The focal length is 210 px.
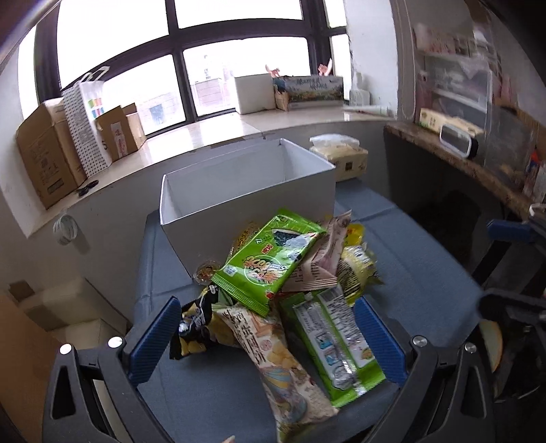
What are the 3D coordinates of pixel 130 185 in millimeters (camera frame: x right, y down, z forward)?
(-373, -137, 464)

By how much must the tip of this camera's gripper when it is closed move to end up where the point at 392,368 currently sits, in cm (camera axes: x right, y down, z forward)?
(5.1, 1.9, -6.8)

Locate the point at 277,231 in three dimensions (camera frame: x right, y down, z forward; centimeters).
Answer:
(1.1, -0.6, 27.7)

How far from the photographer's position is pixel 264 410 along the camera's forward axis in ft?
0.591

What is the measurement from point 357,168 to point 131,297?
0.927m

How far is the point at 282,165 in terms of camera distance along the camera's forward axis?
0.500m

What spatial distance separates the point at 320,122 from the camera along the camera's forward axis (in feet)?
1.800

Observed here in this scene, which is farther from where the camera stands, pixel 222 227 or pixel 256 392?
pixel 222 227

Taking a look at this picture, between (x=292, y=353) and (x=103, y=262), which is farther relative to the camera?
(x=103, y=262)

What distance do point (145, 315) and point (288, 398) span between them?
0.262m

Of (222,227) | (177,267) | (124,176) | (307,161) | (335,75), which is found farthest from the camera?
(335,75)

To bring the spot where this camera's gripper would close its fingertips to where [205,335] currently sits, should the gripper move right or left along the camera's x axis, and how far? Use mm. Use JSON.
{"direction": "left", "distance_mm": 78}

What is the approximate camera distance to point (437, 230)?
1013mm

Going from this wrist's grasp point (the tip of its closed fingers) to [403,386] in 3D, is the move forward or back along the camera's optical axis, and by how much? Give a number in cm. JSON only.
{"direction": "back", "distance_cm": 8.7}

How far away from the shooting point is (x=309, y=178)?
0.313m

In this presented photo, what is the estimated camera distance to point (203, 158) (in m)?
0.504

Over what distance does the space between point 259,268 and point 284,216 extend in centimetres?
8.9

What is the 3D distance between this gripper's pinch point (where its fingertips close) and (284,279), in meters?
0.099

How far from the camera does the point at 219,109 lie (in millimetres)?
918

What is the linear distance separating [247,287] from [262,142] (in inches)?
17.26

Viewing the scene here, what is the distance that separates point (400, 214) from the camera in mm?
398

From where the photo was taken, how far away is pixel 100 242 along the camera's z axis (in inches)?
20.23

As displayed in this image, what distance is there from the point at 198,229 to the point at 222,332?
5.70 inches

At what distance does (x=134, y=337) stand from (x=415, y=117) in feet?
3.175

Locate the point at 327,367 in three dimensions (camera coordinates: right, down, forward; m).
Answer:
(0.064, 0.145, 0.193)

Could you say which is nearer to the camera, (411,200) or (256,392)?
(256,392)

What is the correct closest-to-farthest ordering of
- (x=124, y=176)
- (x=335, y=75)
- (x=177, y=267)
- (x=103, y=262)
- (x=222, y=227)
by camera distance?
(x=222, y=227) → (x=177, y=267) → (x=124, y=176) → (x=103, y=262) → (x=335, y=75)
